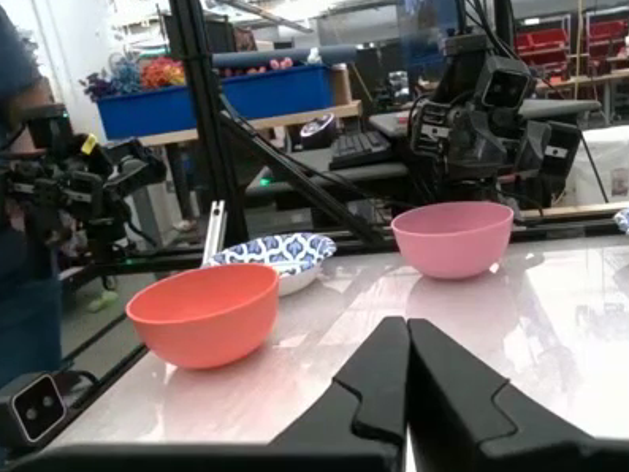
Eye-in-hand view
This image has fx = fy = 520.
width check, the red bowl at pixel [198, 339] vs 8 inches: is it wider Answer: No.
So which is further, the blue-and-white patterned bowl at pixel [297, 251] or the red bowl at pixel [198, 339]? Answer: blue-and-white patterned bowl
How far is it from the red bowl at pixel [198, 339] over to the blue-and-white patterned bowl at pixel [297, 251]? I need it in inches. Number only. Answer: 11.1
